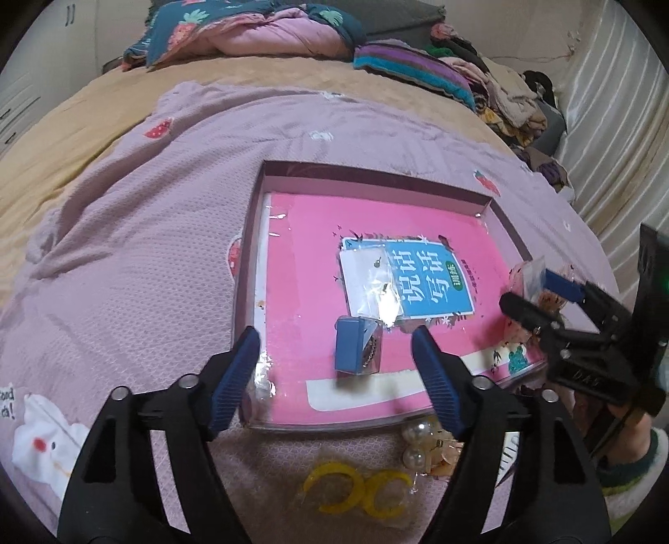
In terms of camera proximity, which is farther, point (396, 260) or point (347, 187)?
point (347, 187)

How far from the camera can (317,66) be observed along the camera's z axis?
743 millimetres

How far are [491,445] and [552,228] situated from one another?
53.1 cm

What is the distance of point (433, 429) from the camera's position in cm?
13.4

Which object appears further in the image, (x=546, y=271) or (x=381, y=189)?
(x=381, y=189)

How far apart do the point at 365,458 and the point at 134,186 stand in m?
0.315

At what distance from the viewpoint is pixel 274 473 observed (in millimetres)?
115

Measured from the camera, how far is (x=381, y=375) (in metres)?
0.168

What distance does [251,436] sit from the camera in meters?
0.126

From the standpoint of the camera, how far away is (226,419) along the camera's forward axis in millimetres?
69

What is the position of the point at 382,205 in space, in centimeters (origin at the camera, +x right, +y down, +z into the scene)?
(5.4, -6.9, 28.0)

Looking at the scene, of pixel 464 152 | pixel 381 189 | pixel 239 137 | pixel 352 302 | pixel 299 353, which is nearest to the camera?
pixel 299 353

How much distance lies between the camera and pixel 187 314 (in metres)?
0.162

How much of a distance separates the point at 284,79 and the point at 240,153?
0.479m

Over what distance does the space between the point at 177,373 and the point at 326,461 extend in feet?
0.364

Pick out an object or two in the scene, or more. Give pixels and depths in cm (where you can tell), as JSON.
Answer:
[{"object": "pink book", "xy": [310, 251], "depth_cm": 22.0}, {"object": "chain", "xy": [371, 351]}, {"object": "shallow box", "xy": [376, 174], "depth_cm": 26.2}]

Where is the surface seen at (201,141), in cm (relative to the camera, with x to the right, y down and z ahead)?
(-17.6, -16.6, 28.1)

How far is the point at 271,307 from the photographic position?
18.2 cm
